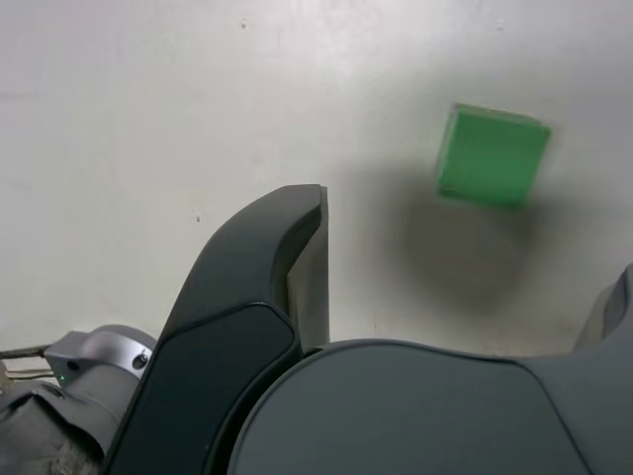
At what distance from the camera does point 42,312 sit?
1.174ft

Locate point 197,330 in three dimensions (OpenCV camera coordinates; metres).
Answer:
(-0.022, 0.018, 0.074)

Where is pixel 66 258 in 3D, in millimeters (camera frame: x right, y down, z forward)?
(-207, 17, 321)

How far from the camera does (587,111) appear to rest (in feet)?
0.625

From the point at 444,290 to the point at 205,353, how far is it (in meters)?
0.212

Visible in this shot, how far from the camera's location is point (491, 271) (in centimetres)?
24.0

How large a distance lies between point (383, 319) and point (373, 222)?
0.075m

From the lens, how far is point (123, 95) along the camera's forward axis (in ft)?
0.811

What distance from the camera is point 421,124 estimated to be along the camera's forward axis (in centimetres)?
21.2

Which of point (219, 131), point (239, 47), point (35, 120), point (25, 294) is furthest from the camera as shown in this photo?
point (25, 294)

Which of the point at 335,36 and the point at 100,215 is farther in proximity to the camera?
the point at 100,215

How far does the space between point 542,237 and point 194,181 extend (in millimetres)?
220

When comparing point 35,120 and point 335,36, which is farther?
point 35,120

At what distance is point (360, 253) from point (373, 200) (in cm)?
3.8

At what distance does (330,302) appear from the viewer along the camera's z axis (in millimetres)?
277

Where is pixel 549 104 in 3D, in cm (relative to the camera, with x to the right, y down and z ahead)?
(11.9, -6.7, 19.3)

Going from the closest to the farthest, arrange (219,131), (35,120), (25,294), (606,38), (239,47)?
(606,38)
(239,47)
(219,131)
(35,120)
(25,294)

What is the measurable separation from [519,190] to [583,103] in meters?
0.060

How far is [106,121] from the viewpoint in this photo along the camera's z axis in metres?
0.258

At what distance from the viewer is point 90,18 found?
23.1cm

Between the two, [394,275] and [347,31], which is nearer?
[347,31]

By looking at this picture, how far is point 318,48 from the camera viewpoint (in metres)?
0.208

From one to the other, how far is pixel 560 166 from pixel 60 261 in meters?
0.370
